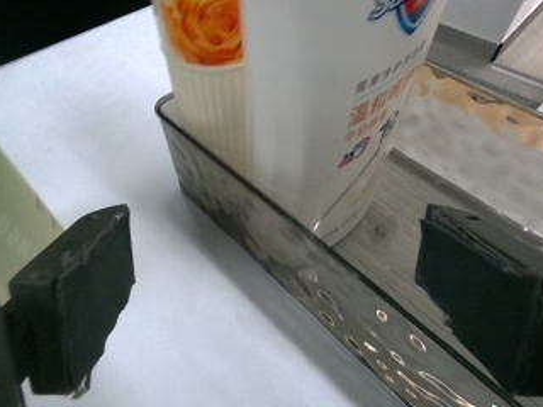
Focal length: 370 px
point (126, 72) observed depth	360 millimeters
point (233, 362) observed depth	202 millimeters
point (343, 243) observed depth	248 millimeters
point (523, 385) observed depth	72 millimeters
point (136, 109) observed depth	327 millimeters
